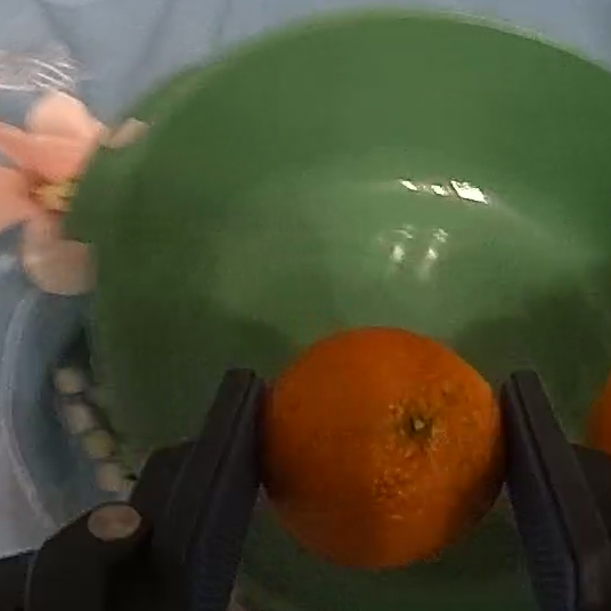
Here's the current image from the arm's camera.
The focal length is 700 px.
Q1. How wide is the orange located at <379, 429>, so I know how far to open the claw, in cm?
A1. I'd put it at 3.6cm.

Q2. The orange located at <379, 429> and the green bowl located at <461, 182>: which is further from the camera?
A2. The green bowl is more distant.

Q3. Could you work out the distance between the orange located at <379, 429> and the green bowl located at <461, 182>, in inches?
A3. Straight line: 7.3in.

